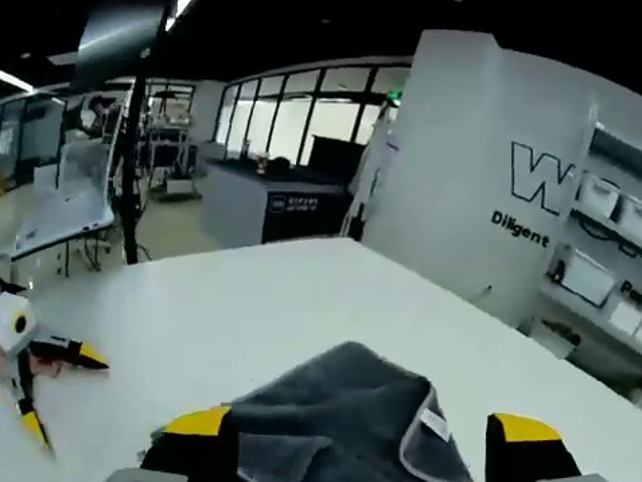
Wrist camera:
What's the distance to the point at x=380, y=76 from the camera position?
324.9 centimeters
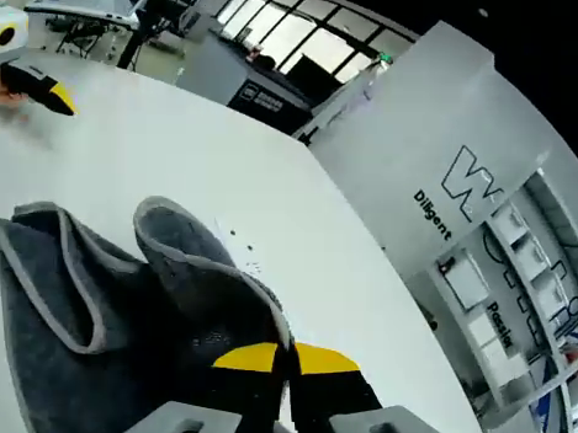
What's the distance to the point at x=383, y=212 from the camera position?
243.0 centimeters
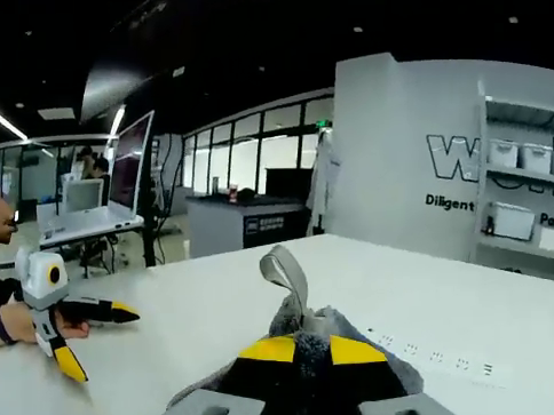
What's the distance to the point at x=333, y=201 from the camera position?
276.7 centimeters
